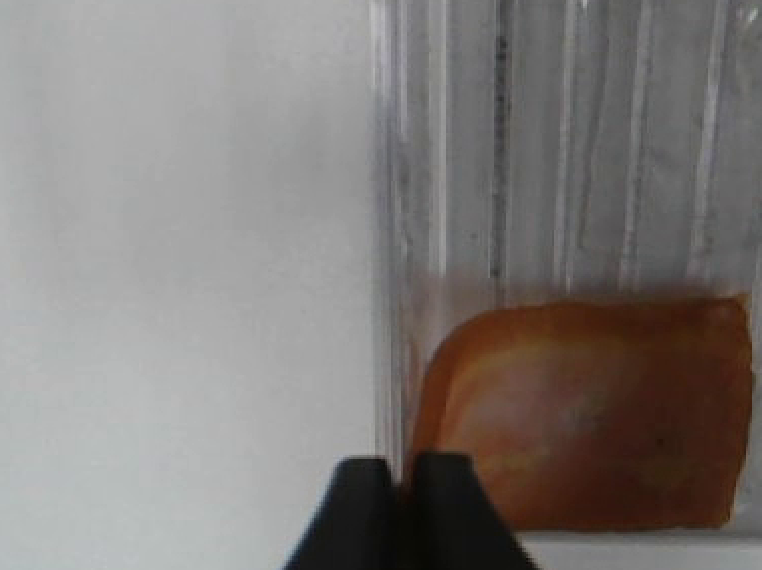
**how far forward along the approach axis is the slice at (595, 415) relative to the finger tips
1: 19.9 cm
2: 9.5 cm
3: 4.6 cm**
3: 4.6 cm

**does the tool need to go right to center on the slice at (595, 415)
1: No
2: Yes**
2: Yes

